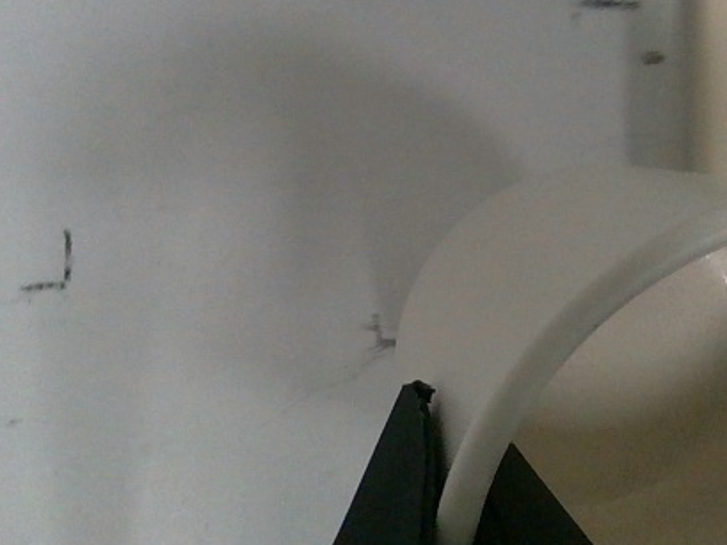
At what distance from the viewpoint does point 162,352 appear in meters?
0.186

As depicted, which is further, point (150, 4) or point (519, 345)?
point (150, 4)

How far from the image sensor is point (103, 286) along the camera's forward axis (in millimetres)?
185

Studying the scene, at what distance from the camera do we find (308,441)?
191 millimetres

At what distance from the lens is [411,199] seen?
0.190m

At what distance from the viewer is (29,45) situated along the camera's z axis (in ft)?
0.589

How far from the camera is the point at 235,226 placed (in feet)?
0.612

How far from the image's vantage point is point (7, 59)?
7.06 inches

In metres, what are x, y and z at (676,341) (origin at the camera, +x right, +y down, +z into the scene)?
(0.076, 0.017, 0.173)

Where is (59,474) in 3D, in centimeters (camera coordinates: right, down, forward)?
(-7.9, 5.3, 18.6)

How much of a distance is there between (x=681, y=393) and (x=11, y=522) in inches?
6.80

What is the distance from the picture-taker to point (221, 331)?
187 millimetres

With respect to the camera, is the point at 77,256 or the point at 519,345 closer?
the point at 519,345

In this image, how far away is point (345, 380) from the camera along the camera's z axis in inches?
7.50

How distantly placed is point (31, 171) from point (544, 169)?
136mm

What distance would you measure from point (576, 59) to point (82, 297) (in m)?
0.146

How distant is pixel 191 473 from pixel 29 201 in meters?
0.083

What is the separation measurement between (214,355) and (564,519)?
0.128m

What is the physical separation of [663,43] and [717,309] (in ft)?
0.246

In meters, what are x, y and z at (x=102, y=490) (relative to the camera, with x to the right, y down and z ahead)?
(-0.068, 0.057, 0.187)

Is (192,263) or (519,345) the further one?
(192,263)
